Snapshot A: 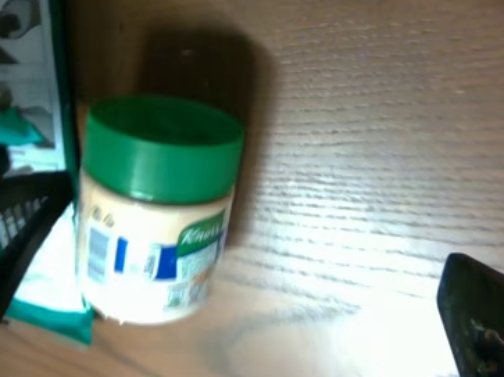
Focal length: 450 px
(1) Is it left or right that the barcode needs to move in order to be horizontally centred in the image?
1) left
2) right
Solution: 2) right
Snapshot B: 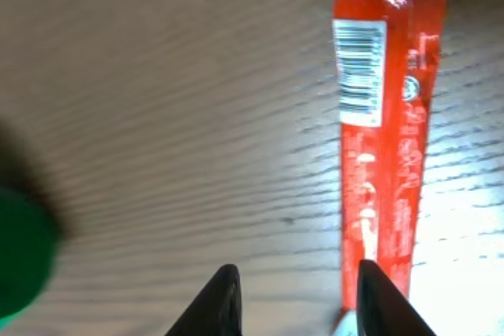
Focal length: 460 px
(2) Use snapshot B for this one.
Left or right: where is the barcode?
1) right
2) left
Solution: 1) right
